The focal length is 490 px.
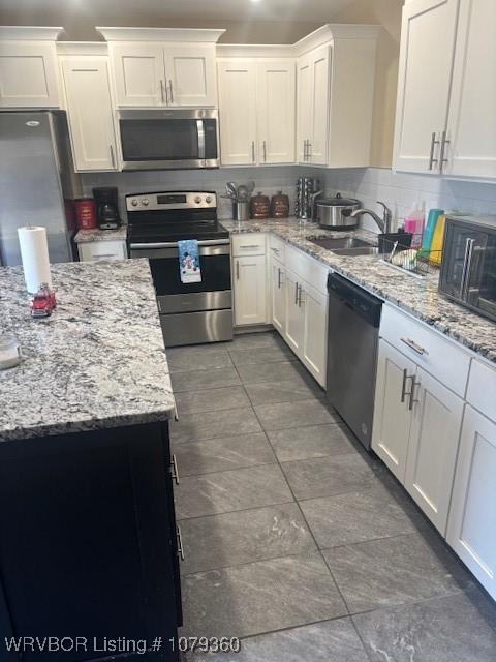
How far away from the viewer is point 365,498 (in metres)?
2.20

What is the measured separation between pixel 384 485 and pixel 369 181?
7.16 feet

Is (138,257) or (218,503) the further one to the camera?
(138,257)

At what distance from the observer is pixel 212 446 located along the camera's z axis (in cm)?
258

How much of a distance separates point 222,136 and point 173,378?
194cm

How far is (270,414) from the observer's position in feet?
9.48

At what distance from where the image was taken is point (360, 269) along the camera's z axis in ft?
8.02

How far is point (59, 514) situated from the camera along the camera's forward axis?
47.8 inches

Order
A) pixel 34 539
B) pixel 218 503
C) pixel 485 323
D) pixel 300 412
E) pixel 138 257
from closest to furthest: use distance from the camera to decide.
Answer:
pixel 34 539, pixel 485 323, pixel 218 503, pixel 300 412, pixel 138 257

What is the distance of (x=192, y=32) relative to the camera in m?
3.45

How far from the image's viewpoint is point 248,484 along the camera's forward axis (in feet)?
7.50

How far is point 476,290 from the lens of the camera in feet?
5.75

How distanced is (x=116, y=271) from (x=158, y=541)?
5.43 feet

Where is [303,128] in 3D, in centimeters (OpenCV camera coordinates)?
(43, -157, 380)

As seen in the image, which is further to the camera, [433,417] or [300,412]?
[300,412]

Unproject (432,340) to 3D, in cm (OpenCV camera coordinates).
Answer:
(67, 4, 179)

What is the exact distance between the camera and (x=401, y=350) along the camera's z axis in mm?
2016

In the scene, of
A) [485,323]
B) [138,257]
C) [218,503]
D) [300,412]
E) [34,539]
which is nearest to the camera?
[34,539]

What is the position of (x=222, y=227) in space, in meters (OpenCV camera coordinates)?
(-0.20, -0.82, 3.87)

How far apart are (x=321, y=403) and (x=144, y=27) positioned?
3.08 meters

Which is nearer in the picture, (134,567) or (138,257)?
(134,567)

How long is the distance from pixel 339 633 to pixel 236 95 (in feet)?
11.7

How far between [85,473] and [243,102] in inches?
133
